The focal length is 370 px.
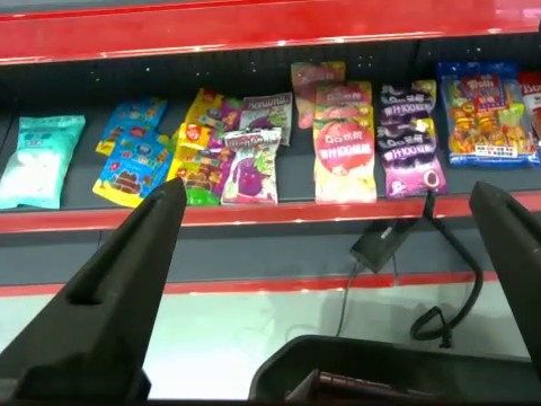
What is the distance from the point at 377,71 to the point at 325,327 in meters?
0.682

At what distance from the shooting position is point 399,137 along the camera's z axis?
2.259 ft

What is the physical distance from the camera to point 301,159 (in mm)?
711

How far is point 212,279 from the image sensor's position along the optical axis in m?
1.055

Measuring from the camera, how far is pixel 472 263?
959 millimetres

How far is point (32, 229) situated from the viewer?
2.544ft

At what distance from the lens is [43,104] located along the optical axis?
0.859 m

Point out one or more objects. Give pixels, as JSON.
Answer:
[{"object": "black cable", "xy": [469, 258]}]

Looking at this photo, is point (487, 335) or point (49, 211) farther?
point (487, 335)

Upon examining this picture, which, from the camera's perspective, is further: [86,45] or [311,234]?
[311,234]

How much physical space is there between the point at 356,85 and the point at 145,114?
0.442 m

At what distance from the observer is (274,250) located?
1052 millimetres

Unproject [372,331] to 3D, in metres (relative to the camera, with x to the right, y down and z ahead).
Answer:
(0.285, 0.358, 0.995)

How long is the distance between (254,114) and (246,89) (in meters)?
0.084

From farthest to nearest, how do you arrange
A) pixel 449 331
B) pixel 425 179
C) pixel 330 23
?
pixel 449 331 > pixel 425 179 > pixel 330 23

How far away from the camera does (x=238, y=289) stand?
1076 mm

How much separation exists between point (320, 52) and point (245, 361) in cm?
82.3

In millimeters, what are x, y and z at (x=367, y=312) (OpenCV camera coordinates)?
(276, 312, 1011)
